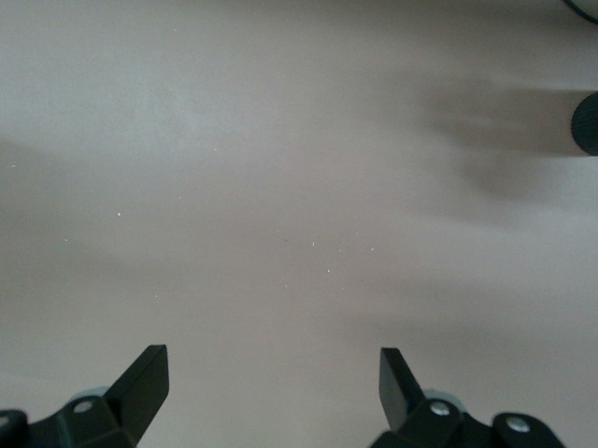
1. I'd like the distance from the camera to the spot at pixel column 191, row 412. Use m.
0.626 m
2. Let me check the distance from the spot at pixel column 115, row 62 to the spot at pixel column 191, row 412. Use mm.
593 mm
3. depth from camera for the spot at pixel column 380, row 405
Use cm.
60.8 cm
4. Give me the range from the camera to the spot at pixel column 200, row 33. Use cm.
54.8 cm
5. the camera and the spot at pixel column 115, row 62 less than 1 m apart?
yes
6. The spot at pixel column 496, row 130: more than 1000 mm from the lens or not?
no
